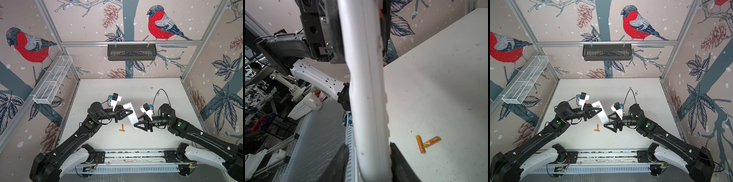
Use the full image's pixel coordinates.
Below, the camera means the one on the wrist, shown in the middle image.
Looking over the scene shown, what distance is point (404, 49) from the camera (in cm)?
67.2

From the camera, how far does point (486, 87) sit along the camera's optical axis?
28.5 centimetres

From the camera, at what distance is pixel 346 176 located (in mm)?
342

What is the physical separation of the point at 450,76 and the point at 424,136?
0.752 feet

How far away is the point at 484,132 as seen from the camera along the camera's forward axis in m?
0.233

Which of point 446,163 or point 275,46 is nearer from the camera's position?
point 446,163

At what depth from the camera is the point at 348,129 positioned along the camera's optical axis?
46.6cm

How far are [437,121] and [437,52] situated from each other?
335mm

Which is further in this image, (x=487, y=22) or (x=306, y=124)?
(x=306, y=124)

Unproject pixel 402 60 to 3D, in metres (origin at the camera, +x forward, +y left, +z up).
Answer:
(0.585, -0.208, 0.167)

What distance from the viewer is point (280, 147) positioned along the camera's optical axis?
667 millimetres

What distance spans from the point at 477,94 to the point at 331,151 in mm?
538

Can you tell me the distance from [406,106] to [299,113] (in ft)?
2.538

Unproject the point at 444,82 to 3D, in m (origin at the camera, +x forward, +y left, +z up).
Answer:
(0.363, -0.282, 0.030)

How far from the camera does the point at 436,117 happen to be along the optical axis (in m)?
0.309

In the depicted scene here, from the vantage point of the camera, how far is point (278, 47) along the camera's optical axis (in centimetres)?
28.7

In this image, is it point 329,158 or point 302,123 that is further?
point 302,123
